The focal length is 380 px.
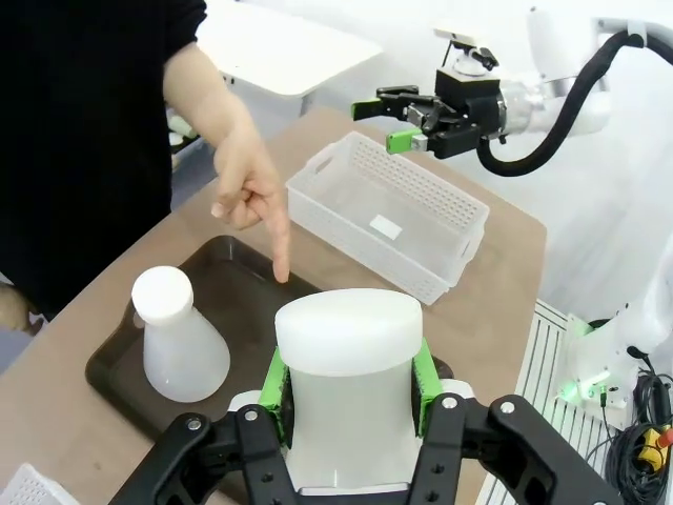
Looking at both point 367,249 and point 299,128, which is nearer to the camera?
point 367,249

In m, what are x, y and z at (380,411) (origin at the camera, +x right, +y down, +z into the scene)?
(0.014, 0.050, 0.116)

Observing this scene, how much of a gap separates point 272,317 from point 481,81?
1.283 ft

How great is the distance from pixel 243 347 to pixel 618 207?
1.556 metres

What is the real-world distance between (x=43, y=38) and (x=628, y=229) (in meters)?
1.862

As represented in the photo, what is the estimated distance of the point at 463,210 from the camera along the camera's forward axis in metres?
0.655

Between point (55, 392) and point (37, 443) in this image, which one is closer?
point (37, 443)

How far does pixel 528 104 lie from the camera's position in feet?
1.321

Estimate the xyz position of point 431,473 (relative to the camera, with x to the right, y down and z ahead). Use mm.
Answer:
(22, 50, 77)

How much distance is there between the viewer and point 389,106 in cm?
44.7

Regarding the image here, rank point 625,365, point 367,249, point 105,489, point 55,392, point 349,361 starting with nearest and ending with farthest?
point 349,361
point 105,489
point 55,392
point 367,249
point 625,365

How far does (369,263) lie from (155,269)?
34.2 cm

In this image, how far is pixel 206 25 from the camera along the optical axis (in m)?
1.075

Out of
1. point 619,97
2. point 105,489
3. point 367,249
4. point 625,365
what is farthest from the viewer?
point 619,97

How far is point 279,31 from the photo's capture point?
3.693 feet

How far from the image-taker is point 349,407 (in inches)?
4.46

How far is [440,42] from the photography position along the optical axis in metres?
1.195

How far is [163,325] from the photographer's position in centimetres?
28.9

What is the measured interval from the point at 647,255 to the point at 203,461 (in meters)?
1.838

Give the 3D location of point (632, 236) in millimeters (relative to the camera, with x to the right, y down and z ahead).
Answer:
(1276, -90, 1290)

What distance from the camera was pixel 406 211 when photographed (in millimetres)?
679

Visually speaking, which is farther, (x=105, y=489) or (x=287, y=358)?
(x=105, y=489)

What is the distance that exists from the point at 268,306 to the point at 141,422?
22.5cm
